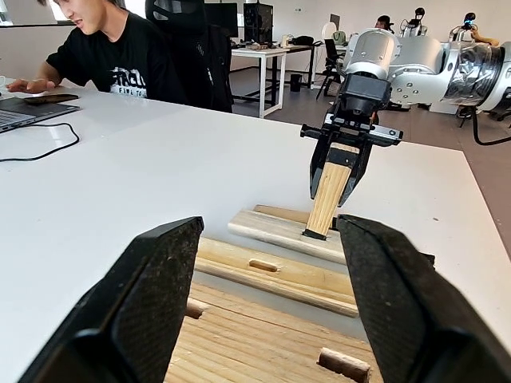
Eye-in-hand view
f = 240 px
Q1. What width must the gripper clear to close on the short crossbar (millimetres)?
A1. That'd be about 25 mm.

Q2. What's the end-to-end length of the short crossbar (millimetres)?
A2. I'd say 105 mm.

